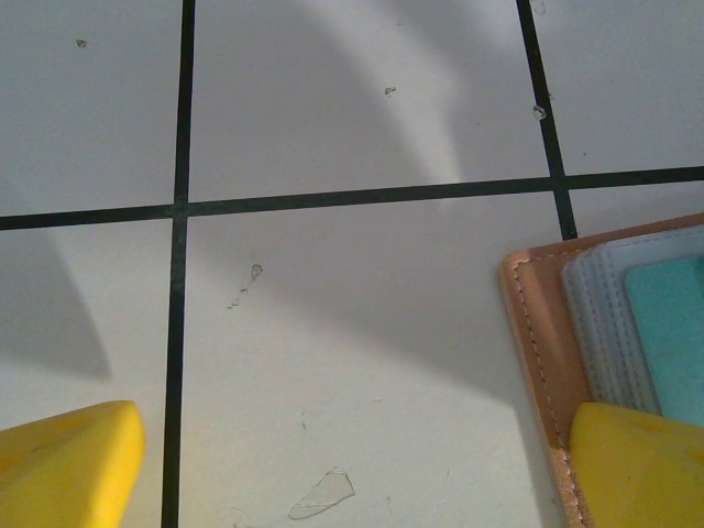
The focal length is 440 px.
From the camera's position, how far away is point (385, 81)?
0.400 ft

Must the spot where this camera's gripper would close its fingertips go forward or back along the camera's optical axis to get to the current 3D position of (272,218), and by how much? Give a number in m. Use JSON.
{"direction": "forward", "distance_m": 0.020}

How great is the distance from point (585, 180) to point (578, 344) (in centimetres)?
4.3

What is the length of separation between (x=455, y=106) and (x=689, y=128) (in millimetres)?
62

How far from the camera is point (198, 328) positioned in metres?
0.107

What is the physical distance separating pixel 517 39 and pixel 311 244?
0.276 ft

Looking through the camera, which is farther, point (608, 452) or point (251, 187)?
point (251, 187)

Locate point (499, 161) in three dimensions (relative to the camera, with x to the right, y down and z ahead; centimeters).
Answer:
(4.0, -2.8, 11.5)

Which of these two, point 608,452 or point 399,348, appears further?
point 399,348

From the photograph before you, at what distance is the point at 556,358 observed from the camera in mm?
100

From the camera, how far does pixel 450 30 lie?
12.5 centimetres

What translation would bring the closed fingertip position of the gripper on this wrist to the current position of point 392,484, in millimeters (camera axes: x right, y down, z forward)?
(8, 15, 3)

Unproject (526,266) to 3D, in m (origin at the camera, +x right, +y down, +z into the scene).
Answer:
(0.043, 0.000, 0.106)

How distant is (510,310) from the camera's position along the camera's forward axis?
0.104m

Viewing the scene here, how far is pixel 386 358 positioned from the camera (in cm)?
10.3

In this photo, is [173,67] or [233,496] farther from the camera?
[173,67]

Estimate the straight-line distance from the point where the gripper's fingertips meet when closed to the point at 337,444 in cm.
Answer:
1.0

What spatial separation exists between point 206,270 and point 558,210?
91mm

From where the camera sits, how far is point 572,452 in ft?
0.308

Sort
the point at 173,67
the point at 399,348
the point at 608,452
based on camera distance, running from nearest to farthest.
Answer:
the point at 608,452, the point at 399,348, the point at 173,67

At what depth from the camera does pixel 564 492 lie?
0.093 meters

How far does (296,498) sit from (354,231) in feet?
0.210

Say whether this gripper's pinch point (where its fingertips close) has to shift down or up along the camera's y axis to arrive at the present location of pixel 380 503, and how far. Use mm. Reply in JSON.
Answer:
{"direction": "down", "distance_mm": 18}

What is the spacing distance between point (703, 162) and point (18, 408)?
0.600ft

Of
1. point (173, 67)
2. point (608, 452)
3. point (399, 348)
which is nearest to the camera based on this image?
point (608, 452)

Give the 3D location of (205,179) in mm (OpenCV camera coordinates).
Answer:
(-39, -23, 117)

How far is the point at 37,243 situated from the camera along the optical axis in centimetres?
11.4
